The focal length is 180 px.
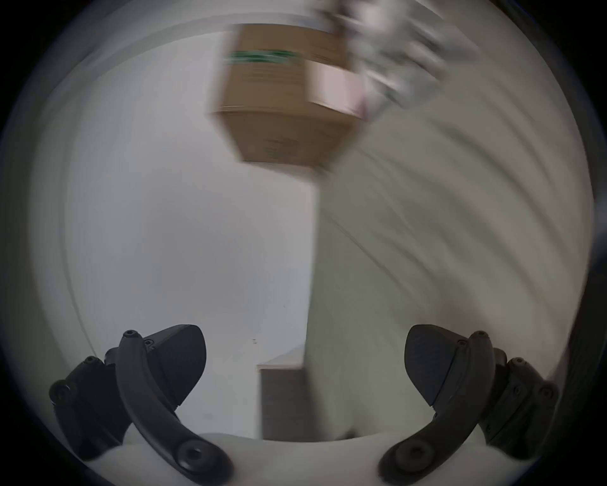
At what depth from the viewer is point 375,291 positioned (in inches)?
19.16

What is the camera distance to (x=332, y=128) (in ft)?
1.698

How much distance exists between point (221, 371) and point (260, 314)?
0.744 meters

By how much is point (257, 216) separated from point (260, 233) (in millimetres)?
112

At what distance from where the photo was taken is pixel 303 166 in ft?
3.471

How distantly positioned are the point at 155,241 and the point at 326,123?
4.161 ft

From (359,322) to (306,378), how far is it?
3.010ft

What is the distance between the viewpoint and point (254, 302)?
115.4cm

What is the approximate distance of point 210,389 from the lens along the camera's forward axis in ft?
3.983

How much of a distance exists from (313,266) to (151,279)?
3.991ft

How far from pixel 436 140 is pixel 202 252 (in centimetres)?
125.3

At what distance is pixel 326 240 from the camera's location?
1034 mm

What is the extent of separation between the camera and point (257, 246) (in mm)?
1107

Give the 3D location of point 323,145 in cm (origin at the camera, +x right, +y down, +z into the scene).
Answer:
(8.6, -41.1, 68.1)

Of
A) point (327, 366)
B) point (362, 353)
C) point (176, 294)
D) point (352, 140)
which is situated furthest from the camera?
point (176, 294)

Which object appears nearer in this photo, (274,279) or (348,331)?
(348,331)

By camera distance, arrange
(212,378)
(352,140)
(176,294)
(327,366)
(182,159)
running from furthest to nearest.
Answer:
1. (212,378)
2. (176,294)
3. (182,159)
4. (327,366)
5. (352,140)

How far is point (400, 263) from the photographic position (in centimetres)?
39.4

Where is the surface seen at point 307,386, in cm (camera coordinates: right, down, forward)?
(2.7, 101.5, 101.3)

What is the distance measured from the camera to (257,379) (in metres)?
1.257

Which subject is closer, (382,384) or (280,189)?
(382,384)

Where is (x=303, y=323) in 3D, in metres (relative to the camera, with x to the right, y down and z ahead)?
(-0.003, 0.590, 1.233)
